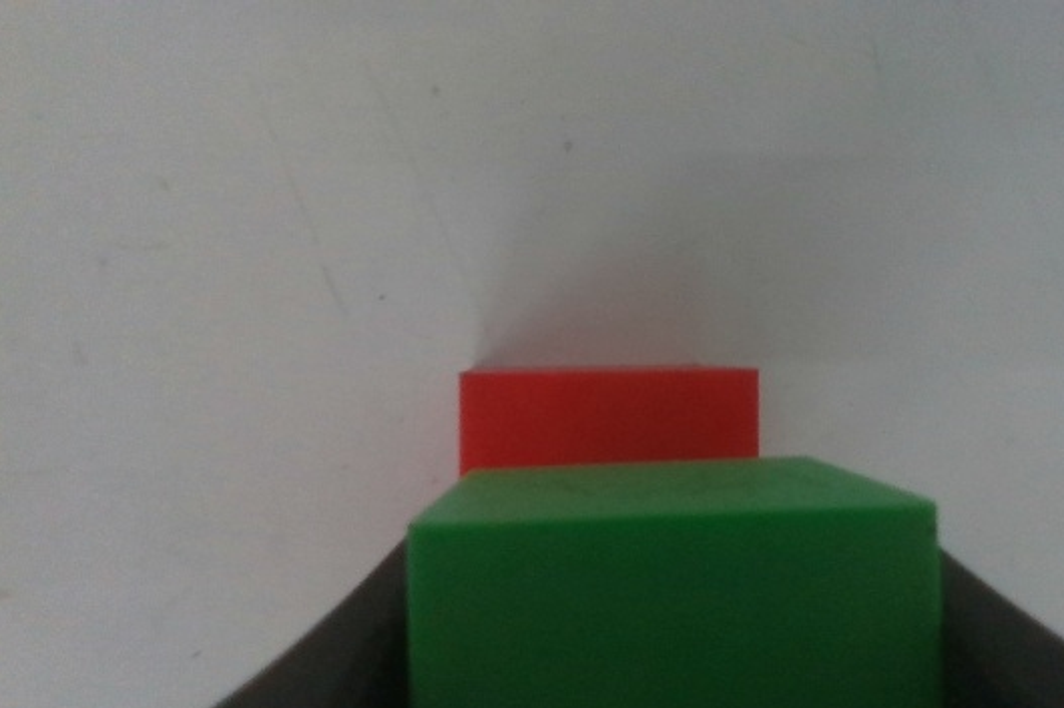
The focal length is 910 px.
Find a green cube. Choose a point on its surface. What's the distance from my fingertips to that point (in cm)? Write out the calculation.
Where the fingertips would meet: at (666, 583), depth ≈ 11.9 cm
Green cube: at (669, 588), depth ≈ 10.1 cm
Forward = object depth - fingertip depth = 10.1 - 11.9 = -1.8 cm
Right of the fingertips ≈ 0.0 cm
Down from the fingertips ≈ -0.4 cm
Straight-line distance = √(forward² + right² + down²) = √((-1.8)² + 0.0² + (-0.4)²) = 1.8 cm
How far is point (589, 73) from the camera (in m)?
0.20
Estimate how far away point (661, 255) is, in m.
0.20
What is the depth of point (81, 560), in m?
0.19
